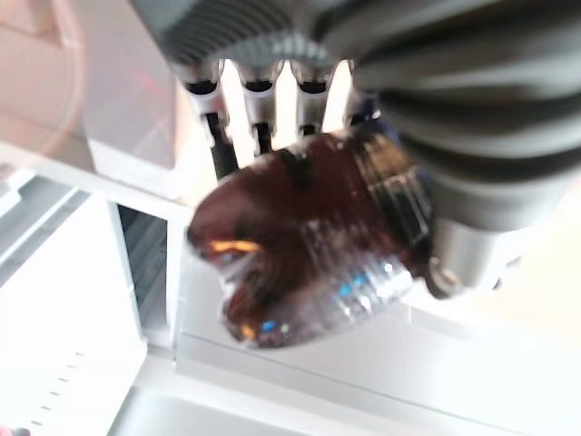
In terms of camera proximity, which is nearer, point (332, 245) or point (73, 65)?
point (332, 245)

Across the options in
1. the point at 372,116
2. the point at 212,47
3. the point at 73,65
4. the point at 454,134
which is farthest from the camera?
the point at 73,65

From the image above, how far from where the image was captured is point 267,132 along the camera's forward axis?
149mm

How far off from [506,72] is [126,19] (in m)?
0.228

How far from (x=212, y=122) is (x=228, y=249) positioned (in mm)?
66

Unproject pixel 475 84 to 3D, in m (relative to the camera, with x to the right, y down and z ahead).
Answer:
(0.029, -0.025, 0.047)

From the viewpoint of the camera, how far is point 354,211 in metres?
0.089

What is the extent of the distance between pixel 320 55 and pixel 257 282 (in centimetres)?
6.5

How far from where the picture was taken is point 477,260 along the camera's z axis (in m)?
0.069

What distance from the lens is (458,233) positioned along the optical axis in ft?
0.219

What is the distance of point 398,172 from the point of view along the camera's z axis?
0.290ft

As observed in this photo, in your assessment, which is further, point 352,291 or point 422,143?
point 352,291

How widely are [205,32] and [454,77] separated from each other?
0.193 ft

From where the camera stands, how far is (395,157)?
90 millimetres

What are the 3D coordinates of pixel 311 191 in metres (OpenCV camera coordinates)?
(0.005, -0.015, 0.094)

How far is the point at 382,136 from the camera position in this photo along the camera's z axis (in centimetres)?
9.4

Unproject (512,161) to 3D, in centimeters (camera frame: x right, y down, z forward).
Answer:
(3.9, -1.3, 5.1)

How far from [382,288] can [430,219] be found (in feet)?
0.087

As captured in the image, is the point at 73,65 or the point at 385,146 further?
the point at 73,65

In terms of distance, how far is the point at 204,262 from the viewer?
99 millimetres

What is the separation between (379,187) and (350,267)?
0.087ft

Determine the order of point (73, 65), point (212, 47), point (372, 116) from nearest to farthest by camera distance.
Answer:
point (212, 47)
point (372, 116)
point (73, 65)

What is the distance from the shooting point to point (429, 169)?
0.198 feet
